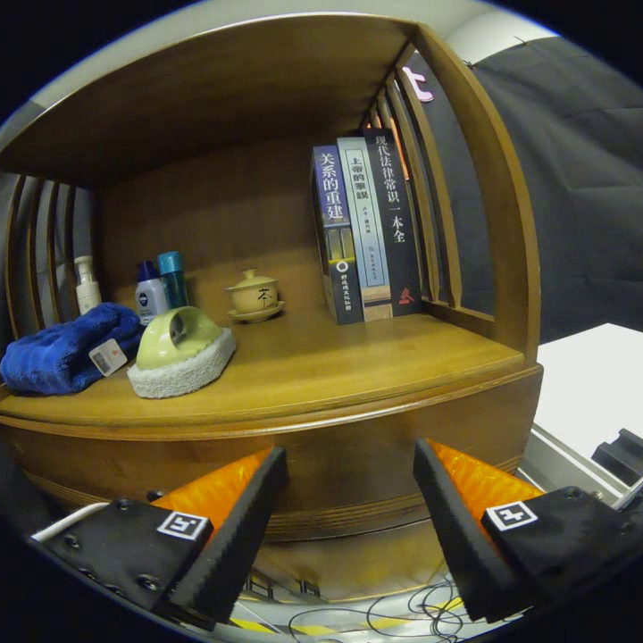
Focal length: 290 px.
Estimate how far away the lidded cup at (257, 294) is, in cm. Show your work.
Real size ≈ 7.3 cm
Endpoints: (232, 302), (278, 289)
Size in pixels = √((278 − 232)² + (302 − 289)²) = 48 px
Depth = focal length × real size ÷ size in pixels = 290 × 7.3 ÷ 48 = 44.1 cm
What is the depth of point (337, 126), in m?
0.407
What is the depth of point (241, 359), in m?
0.254
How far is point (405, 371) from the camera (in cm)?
18.3
